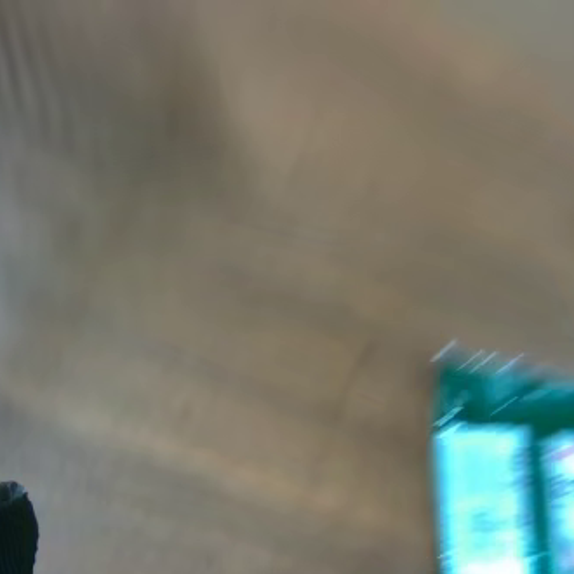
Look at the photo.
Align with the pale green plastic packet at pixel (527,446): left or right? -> right
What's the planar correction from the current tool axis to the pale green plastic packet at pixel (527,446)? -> 118 mm right, 146 mm down
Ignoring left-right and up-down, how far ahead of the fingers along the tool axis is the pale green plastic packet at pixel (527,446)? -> 197 mm
